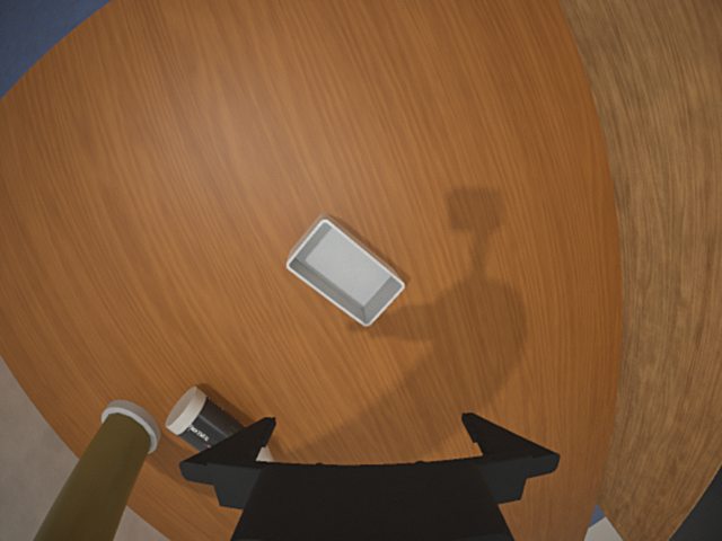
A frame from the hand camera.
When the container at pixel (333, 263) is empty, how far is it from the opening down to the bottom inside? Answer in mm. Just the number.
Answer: 40
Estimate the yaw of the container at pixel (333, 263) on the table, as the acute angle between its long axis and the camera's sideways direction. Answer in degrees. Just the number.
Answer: 41
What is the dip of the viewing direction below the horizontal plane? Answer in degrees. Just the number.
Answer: 71
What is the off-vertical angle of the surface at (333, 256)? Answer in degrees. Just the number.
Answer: 90
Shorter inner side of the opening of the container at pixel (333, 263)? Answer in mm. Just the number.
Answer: 51
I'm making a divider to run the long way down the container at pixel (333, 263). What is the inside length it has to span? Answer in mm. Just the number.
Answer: 95
